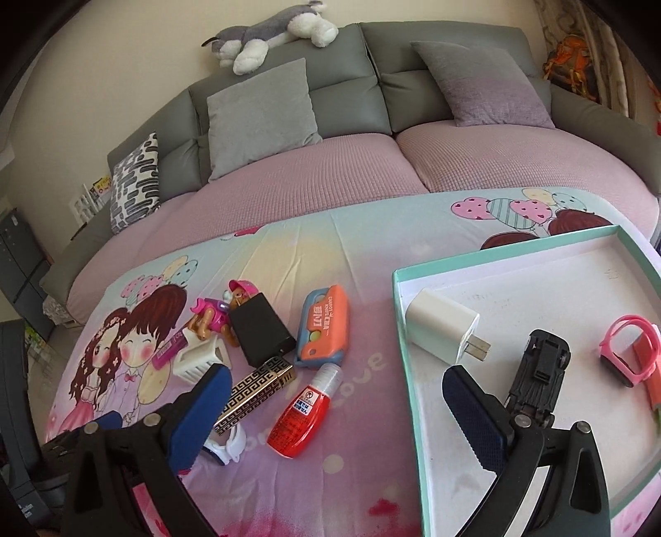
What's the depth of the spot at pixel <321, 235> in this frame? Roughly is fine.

Close to 31 cm.

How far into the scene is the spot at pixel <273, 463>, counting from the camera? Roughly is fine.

It's 15 cm away.

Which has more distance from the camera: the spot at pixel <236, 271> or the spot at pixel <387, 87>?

The spot at pixel <387, 87>, it's more distant.

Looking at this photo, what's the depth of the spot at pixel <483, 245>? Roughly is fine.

Maybe 23 cm.

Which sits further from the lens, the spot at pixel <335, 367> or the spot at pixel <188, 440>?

the spot at pixel <335, 367>

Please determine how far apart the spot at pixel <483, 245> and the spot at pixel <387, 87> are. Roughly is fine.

Approximately 83 cm.

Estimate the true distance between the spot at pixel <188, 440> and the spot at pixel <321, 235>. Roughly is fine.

~28 cm

